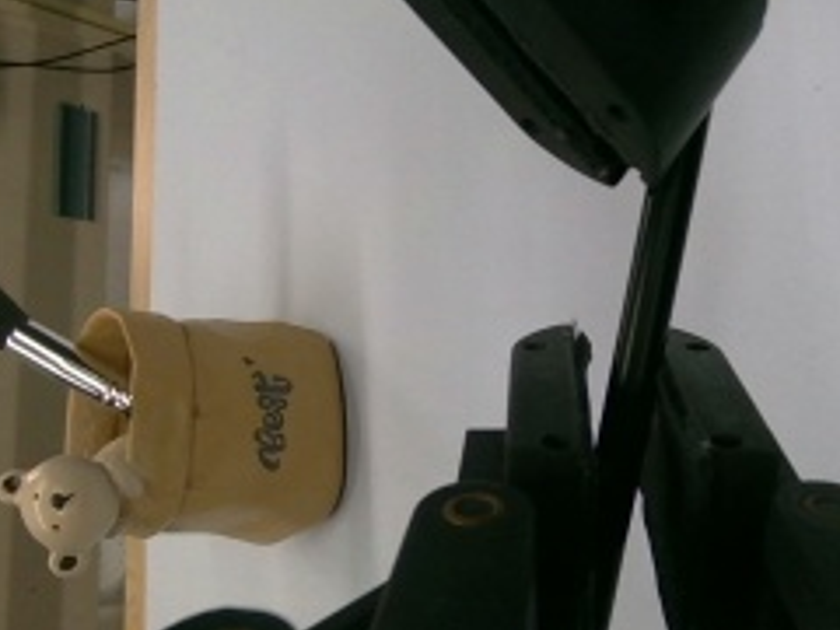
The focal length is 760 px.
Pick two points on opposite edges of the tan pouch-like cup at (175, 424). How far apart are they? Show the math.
Physical size ~ 10.2 cm
Edge pixels: (67, 418), (343, 434)
Size in the image = sqrt((343 - 67)**2 + (434 - 418)**2) = 276 px
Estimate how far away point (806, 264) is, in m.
0.167
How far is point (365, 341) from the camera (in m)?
0.283
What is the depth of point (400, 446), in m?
0.265
